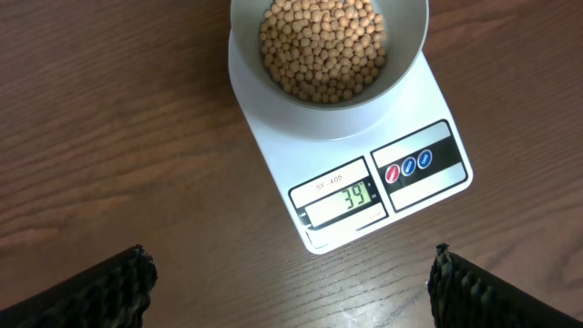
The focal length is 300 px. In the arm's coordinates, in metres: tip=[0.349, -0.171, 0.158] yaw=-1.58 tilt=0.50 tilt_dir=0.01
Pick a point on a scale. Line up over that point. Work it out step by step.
Scale: at (357, 180)
Going straight down, the gripper lands at: (294, 214)
Gap right in the image ≈ 0.051 m
Gap up in the image ≈ 0.028 m
Image right, in the arm's axes = (cos(yaw), sin(yaw)) = (cos(-1.58), sin(-1.58)) = (-0.009, -1.000)
Image up, in the arm's axes = (-sin(yaw), cos(yaw)) = (1.000, -0.009)
Move = gap right × image right + gap up × image up = 0.051 × (-0.009, -1.000) + 0.028 × (1.000, -0.009) = (0.028, -0.051) m
Goal = tip + move = (0.349, -0.171) + (0.028, -0.051) = (0.377, -0.222) m
Distance to move = √(0.028² + (-0.051)²) = 0.058 m
Lined up before moving (within 0.02 m)? 0.058 ≥ 0.02, so no
